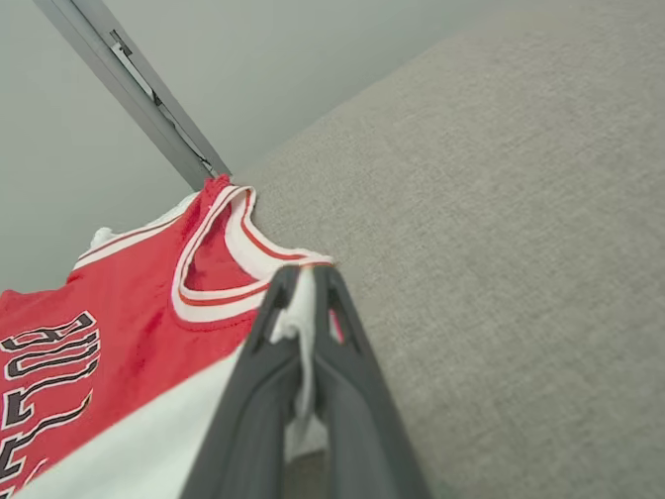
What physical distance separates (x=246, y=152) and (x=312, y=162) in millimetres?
408

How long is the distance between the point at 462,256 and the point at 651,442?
0.307 feet

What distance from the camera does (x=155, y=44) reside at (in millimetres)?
632

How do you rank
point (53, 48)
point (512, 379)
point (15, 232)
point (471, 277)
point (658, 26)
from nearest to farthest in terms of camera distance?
point (512, 379) < point (471, 277) < point (658, 26) < point (53, 48) < point (15, 232)

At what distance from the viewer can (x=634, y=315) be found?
149 mm

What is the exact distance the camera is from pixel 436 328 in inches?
7.11

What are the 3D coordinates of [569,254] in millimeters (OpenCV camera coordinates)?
(85, 2, 176)

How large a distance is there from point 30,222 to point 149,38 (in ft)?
1.094

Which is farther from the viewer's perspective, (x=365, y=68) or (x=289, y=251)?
(x=365, y=68)

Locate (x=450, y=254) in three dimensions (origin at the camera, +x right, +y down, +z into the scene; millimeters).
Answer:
(49, 2, 204)

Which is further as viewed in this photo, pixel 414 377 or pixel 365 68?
pixel 365 68

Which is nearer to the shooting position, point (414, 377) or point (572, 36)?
point (414, 377)

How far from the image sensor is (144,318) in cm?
27.4

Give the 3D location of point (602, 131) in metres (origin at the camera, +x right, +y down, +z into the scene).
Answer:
(0.119, -0.052, 0.217)

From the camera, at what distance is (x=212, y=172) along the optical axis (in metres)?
0.736

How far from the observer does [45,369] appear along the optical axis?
282mm

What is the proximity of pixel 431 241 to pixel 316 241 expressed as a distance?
69 mm

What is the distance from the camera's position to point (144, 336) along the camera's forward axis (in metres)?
0.263

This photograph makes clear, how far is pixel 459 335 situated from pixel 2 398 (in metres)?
0.277

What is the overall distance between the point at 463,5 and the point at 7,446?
0.707 metres

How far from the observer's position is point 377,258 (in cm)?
22.4

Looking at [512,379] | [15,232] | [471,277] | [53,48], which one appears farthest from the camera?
[15,232]

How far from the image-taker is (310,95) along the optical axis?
70.3 centimetres
